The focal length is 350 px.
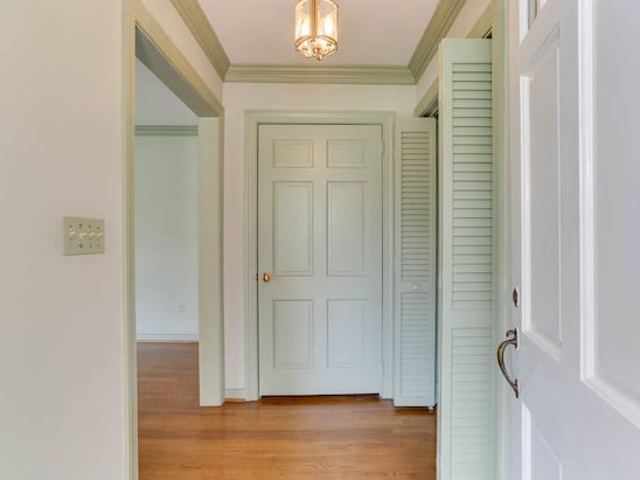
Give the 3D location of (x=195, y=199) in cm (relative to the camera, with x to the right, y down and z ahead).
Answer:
(-146, -48, 419)

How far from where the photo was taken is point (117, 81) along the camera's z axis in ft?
4.42

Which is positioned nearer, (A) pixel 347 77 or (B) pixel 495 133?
(B) pixel 495 133

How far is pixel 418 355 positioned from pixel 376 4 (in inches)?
89.4

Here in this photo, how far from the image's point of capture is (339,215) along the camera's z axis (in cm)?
269

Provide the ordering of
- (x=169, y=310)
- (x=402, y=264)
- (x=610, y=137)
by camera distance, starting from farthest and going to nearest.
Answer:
(x=169, y=310) → (x=402, y=264) → (x=610, y=137)

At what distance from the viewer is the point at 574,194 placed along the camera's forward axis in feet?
2.05

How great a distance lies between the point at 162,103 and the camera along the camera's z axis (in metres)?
3.43

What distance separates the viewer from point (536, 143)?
79cm

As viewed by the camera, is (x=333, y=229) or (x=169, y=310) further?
(x=169, y=310)

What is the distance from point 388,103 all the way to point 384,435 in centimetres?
235

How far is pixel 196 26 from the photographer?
2.05 meters

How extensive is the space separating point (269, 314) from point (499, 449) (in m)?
1.80

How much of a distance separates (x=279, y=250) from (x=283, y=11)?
1.56m

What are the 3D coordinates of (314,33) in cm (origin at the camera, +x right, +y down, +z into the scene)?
(-2, -90, 152)

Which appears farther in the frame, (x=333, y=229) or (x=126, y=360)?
(x=333, y=229)

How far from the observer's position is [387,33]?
2.18 metres

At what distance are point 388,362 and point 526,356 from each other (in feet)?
6.30

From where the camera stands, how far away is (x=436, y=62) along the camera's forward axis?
2.23m

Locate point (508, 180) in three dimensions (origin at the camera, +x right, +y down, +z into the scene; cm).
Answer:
(65, -20, 116)

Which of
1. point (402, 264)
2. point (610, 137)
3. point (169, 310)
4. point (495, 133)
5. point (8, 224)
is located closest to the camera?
point (610, 137)

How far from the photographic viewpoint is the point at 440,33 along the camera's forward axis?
2.06 m

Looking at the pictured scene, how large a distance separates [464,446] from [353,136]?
2.12m
